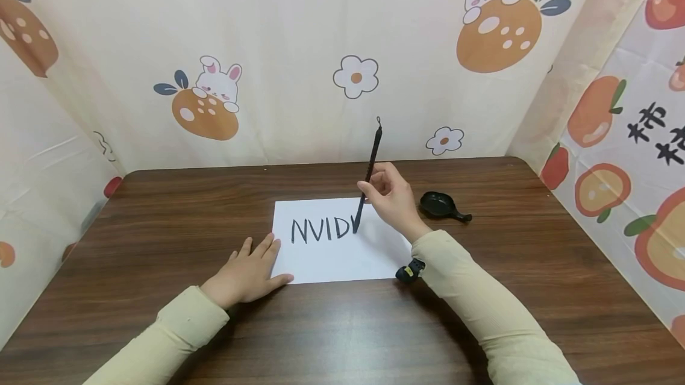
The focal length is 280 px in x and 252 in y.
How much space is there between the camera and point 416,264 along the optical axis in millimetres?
417

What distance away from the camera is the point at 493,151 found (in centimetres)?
73.5

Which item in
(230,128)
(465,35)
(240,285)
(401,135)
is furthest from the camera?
(401,135)

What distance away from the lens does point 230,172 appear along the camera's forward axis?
0.688m

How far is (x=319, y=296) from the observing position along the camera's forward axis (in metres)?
0.463

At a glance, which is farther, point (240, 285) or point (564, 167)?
point (564, 167)

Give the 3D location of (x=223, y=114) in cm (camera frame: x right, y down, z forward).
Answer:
(-24.1, -17.6, 56.1)

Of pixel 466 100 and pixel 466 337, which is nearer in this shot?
pixel 466 337

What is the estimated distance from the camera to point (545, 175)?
0.661 m

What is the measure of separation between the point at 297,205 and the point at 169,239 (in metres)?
0.260

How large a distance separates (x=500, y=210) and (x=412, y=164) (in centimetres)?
26.2

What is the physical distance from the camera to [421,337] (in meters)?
0.422

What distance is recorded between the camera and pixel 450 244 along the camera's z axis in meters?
0.405

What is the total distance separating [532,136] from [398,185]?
0.440 metres

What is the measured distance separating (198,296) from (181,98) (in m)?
0.425

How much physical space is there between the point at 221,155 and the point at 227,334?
0.439 metres

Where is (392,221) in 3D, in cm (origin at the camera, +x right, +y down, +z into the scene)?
(7.8, 5.1, 43.8)

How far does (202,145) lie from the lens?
25.51 inches

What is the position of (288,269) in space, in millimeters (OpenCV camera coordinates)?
(-96, 152, 493)

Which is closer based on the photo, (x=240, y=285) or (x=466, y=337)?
(x=240, y=285)

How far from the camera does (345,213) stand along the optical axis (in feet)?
1.940

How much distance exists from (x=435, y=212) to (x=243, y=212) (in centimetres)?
40.0

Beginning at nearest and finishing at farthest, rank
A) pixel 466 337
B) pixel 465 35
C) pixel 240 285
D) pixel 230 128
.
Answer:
pixel 240 285
pixel 466 337
pixel 465 35
pixel 230 128
